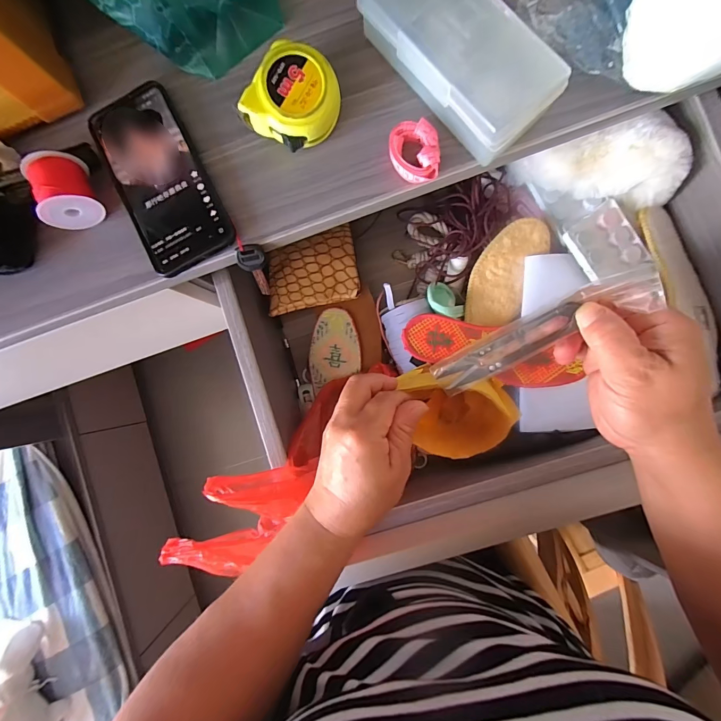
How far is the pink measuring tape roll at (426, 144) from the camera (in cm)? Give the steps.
Edges: (421, 118), (421, 184)
Actual size ≈ 5.5 cm
Size in the image = 184 - 118 = 66 px
Focal length ≈ 360 px
Depth = focal length * actual size / size in the image = 360 * 5.5 / 66 = 30.0 cm
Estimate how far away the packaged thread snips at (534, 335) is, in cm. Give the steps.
Edges: (431, 374), (661, 283)
Actual size ≈ 16.5 cm
Size in the image = sqrt((661 - 431)^2 + (374 - 283)^2) = 247 px
Depth = focal length * actual size / size in the image = 360 * 16.5 / 247 = 24.0 cm
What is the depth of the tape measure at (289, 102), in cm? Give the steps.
Edges: (315, 48), (263, 137)
Actual size ≈ 8.7 cm
Size in the image = sqrt((315 - 263)^2 + (137 - 48)^2) = 103 px
Depth = focal length * actual size / size in the image = 360 * 8.7 / 103 = 30.4 cm
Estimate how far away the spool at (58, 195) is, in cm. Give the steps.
Edges: (48, 150), (78, 230)
Actual size ≈ 7.6 cm
Size in the image = sqrt((78 - 48)^2 + (230 - 150)^2) = 85 px
Depth = focal length * actual size / size in the image = 360 * 7.6 / 85 = 32.2 cm
